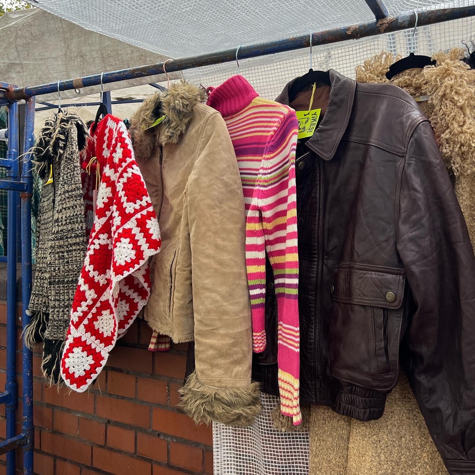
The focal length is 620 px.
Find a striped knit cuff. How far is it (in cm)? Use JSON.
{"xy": [290, 396], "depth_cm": 137.9}
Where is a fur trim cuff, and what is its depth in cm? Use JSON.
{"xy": [220, 402], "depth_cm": 139.3}
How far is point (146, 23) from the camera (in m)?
1.774
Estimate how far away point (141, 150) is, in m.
1.648
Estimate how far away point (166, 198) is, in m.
1.627
